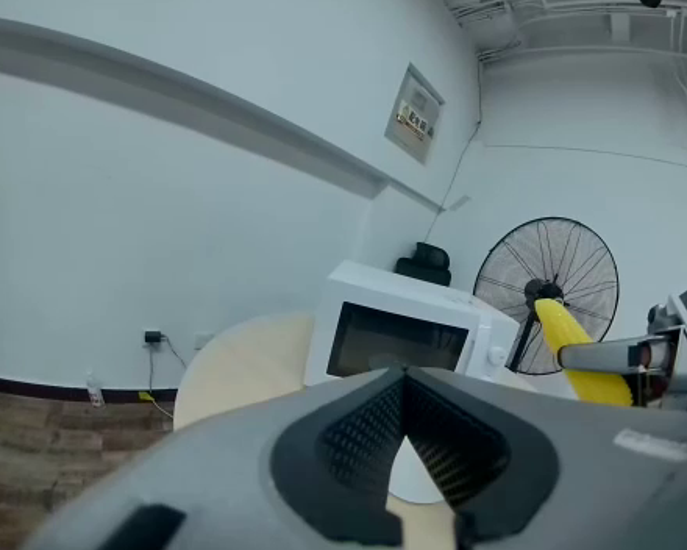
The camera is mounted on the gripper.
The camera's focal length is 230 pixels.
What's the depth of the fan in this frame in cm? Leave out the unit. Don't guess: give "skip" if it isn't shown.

85.8

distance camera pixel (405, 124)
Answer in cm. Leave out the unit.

128.2

